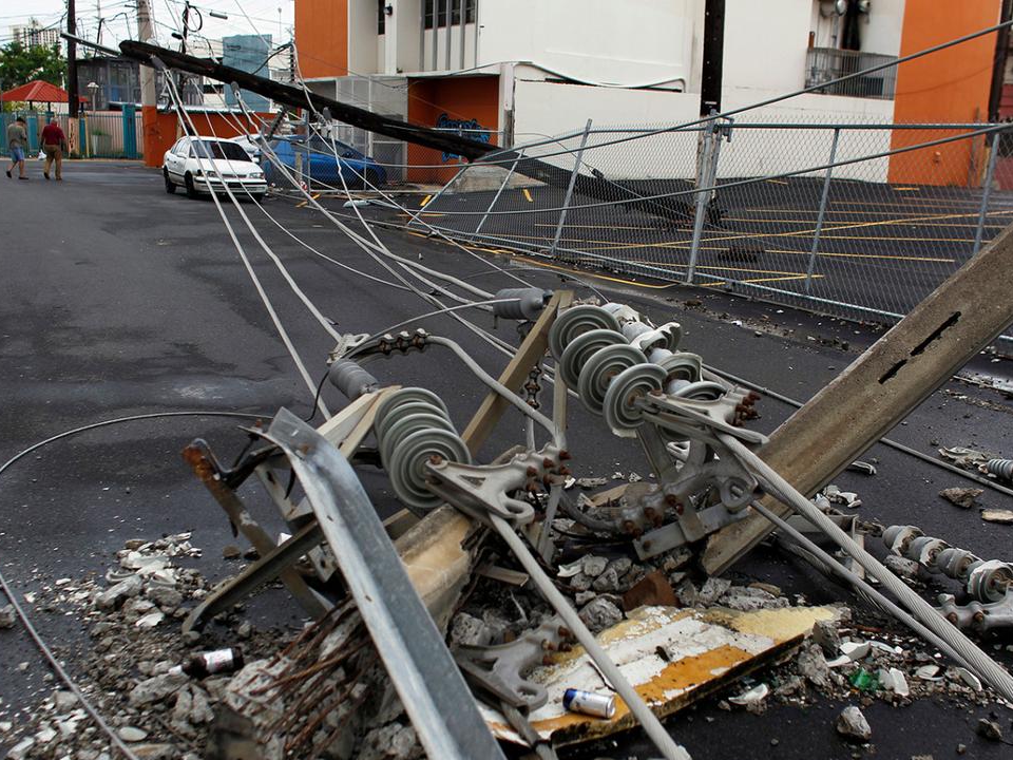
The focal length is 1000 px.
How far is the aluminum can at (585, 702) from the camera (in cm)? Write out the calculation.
Opposite edges: (562, 699), (615, 708)
Physical size ~ 18.0 cm
Size in the image = sqrt((615 - 562)**2 + (708 - 699)**2) = 54 px
Distance = focal length * physical size / size in the image = 1000 * 18.0 / 54 = 333.3 cm
